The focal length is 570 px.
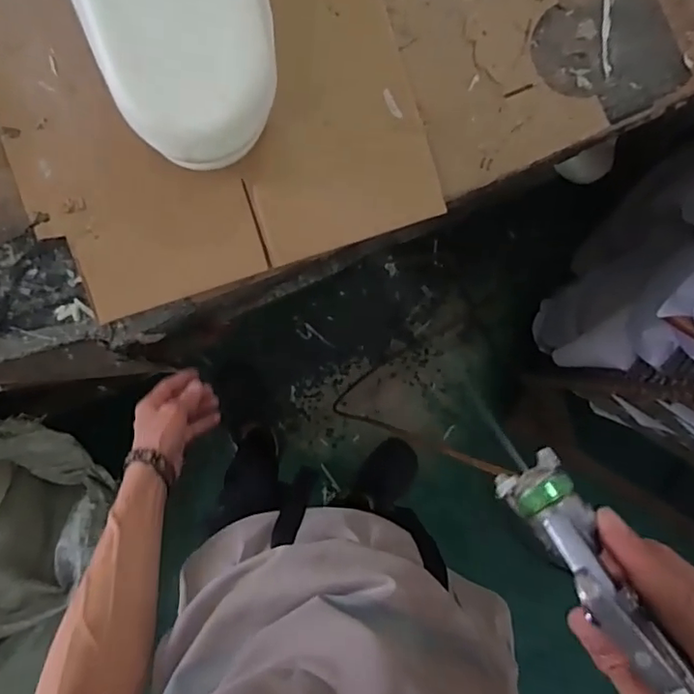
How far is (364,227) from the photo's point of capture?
2.436ft

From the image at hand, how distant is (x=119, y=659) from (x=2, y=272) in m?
0.503

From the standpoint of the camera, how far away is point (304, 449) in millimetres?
1470

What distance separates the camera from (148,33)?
53.4 cm

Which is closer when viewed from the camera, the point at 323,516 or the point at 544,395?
the point at 323,516

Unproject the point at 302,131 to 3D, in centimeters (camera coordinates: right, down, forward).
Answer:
(-5.8, -27.3, 70.7)

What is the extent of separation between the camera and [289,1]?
703 millimetres

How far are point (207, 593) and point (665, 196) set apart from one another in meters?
1.165

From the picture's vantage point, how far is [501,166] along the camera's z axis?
757mm

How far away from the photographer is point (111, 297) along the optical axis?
0.719 meters

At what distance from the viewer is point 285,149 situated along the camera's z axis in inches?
27.94

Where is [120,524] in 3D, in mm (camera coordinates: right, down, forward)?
(-215, 167, 530)

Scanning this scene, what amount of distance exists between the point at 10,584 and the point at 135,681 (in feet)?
2.017

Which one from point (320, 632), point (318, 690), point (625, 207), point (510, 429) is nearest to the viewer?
point (318, 690)

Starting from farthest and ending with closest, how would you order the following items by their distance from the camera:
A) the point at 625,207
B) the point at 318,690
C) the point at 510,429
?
the point at 510,429, the point at 625,207, the point at 318,690

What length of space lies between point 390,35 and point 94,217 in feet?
1.473

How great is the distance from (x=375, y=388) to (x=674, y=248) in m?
0.733

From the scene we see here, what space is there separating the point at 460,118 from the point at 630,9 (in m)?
0.302

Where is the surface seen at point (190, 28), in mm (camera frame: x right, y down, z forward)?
(-155, -315, 542)

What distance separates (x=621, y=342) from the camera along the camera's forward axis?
3.470ft

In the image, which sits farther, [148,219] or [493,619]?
[148,219]

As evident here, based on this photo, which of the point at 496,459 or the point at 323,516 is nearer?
the point at 323,516

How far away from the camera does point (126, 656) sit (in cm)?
45.8
